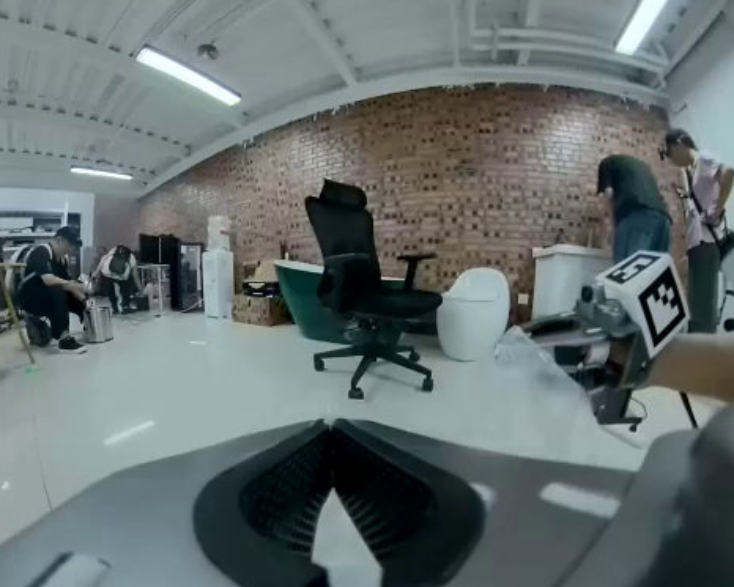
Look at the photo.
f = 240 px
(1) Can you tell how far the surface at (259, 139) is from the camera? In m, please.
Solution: 2.621 m.
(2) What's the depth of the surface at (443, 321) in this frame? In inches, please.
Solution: 61.3 in.
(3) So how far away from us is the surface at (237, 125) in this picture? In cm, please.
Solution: 264.6 cm.
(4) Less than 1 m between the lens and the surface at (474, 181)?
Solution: No.
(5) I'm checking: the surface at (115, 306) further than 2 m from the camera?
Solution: Yes.
